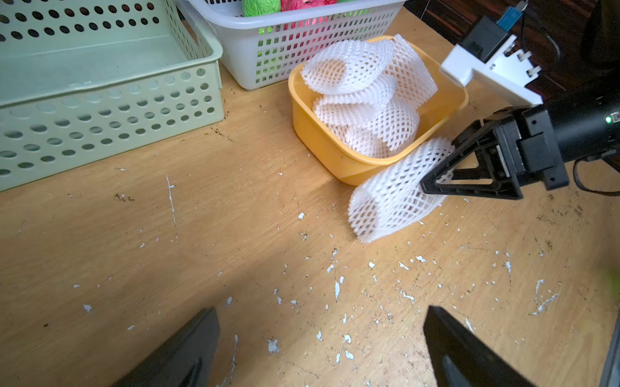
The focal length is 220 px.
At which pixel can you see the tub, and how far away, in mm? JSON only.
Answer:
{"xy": [321, 147], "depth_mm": 251}

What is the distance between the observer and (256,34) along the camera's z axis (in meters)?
0.238

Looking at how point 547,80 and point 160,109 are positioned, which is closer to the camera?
point 160,109

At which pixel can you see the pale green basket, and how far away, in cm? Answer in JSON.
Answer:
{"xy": [101, 117], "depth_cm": 19.3}

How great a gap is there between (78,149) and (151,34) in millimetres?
218

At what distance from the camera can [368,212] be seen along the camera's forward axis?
22.2 centimetres

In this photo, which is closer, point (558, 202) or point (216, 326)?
point (216, 326)

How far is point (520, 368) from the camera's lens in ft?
0.714

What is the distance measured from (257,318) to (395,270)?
14.8 cm

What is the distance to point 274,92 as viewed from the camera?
1.078 feet

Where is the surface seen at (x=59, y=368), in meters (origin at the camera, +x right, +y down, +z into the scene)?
(-0.186, 0.116, 0.156)

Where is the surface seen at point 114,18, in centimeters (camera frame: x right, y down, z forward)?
(-27.0, -22.1, 28.8)

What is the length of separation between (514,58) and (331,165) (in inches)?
7.16

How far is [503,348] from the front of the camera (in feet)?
0.734

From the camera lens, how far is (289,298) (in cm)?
20.6

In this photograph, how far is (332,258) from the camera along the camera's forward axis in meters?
0.231

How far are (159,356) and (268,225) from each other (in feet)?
0.541

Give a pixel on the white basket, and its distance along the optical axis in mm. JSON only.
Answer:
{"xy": [301, 46], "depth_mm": 294}

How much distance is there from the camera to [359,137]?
0.839 ft

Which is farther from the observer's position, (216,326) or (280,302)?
(280,302)
